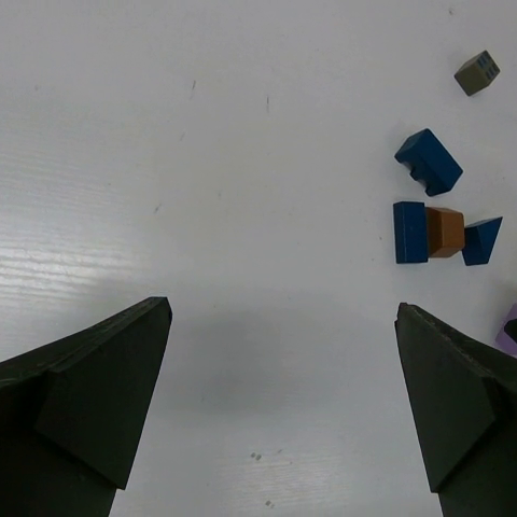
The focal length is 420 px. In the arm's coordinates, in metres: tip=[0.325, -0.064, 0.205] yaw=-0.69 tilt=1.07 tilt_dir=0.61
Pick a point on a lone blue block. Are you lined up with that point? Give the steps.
Lone blue block: at (429, 162)
Spot straight below the gripper: (179, 311)
Error right in the picture ~ 0.220 m
Error up in the picture ~ 0.142 m
Picture right, in the arm's axes = (cos(yaw), sin(yaw)) = (cos(-0.69), sin(-0.69)) = (0.771, -0.637)
Picture up, in the arm's axes = (-sin(yaw), cos(yaw)) = (0.637, 0.771)
Move = error right * picture right + error up * picture up = 0.220 * (0.771, -0.637) + 0.142 * (0.637, 0.771) = (0.260, -0.031) m
Target = tip + move = (0.325, -0.064) + (0.260, -0.031) = (0.585, -0.095) m
Distance to move = sqrt(0.260**2 + (-0.031)**2) = 0.262 m
Lined up (within 0.02 m)? 0.262 >= 0.02, so no
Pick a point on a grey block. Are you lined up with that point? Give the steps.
Grey block: at (477, 72)
Spot straight below the gripper: (179, 311)
Error right in the picture ~ 0.290 m
Error up in the picture ~ 0.251 m
Picture right, in the arm's axes = (cos(yaw), sin(yaw)) = (cos(-0.69), sin(-0.69)) = (0.771, -0.637)
Picture up, in the arm's axes = (-sin(yaw), cos(yaw)) = (0.637, 0.771)
Move = error right * picture right + error up * picture up = 0.290 * (0.771, -0.637) + 0.251 * (0.637, 0.771) = (0.383, 0.009) m
Target = tip + move = (0.325, -0.064) + (0.383, 0.009) = (0.708, -0.055) m
Distance to move = sqrt(0.383**2 + 0.009**2) = 0.383 m
Lined up (within 0.02 m)? 0.383 >= 0.02, so no
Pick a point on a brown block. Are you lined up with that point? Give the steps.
Brown block: at (446, 232)
Spot straight below the gripper: (179, 311)
Error right in the picture ~ 0.246 m
Error up in the picture ~ 0.079 m
Picture right, in the arm's axes = (cos(yaw), sin(yaw)) = (cos(-0.69), sin(-0.69)) = (0.771, -0.637)
Picture up, in the arm's axes = (-sin(yaw), cos(yaw)) = (0.637, 0.771)
Move = error right * picture right + error up * picture up = 0.246 * (0.771, -0.637) + 0.079 * (0.637, 0.771) = (0.240, -0.096) m
Target = tip + move = (0.325, -0.064) + (0.240, -0.096) = (0.565, -0.160) m
Distance to move = sqrt(0.240**2 + (-0.096)**2) = 0.258 m
Lined up (within 0.02 m)? 0.258 >= 0.02, so no
